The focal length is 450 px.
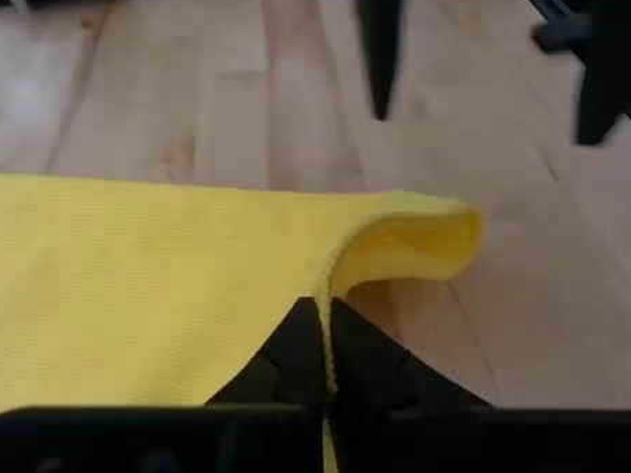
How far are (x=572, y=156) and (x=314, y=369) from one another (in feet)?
0.762

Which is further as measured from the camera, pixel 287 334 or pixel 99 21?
pixel 99 21

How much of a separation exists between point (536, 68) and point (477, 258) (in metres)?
0.160

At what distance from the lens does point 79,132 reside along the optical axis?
0.916 ft

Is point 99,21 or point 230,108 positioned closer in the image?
point 230,108

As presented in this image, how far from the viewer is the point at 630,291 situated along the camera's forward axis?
196 millimetres

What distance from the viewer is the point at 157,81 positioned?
310 mm

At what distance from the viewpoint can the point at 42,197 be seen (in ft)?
0.768

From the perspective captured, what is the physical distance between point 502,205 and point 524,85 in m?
0.105

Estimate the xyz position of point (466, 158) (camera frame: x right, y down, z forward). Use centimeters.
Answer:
(8.1, -4.2, 24.9)

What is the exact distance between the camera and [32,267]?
209 millimetres

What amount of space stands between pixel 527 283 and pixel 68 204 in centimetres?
22.8

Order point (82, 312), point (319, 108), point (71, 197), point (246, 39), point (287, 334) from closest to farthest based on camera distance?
point (287, 334) → point (82, 312) → point (71, 197) → point (319, 108) → point (246, 39)

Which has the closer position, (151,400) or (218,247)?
(151,400)

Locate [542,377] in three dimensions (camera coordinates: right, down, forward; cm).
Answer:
(8.6, 5.4, 17.4)

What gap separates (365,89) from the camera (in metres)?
0.292

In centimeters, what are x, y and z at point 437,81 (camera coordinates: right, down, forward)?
(7.7, -9.9, 29.3)

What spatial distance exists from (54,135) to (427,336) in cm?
25.7

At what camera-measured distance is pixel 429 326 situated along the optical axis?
0.618 feet

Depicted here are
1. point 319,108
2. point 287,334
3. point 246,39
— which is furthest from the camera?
point 246,39

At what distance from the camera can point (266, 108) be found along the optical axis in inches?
11.17

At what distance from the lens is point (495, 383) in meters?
0.173
